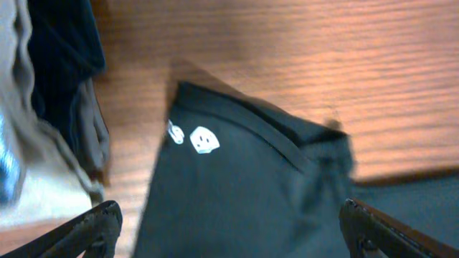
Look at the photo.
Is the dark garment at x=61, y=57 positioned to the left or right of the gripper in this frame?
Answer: left
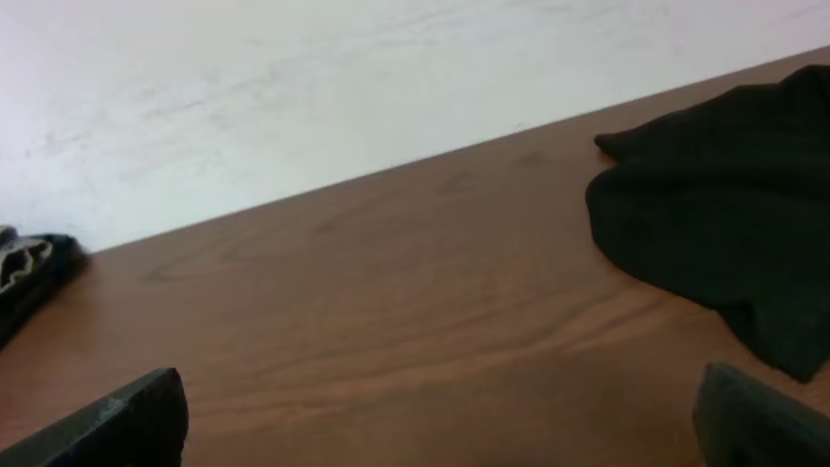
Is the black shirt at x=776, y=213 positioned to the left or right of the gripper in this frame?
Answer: right
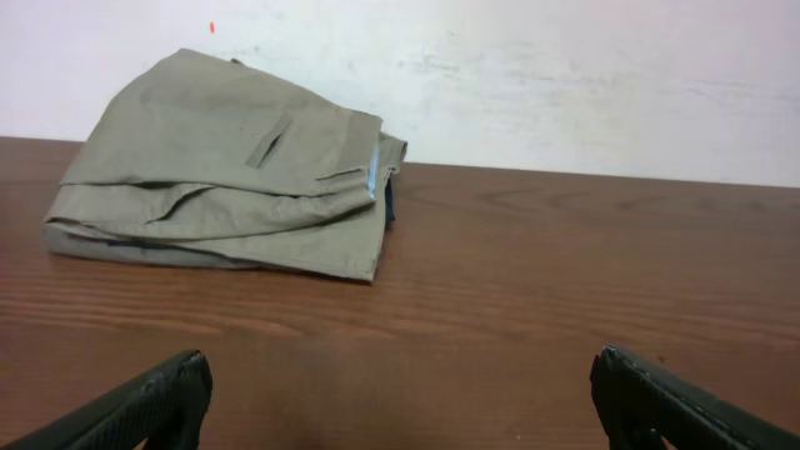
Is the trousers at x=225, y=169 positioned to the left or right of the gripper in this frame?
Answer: left
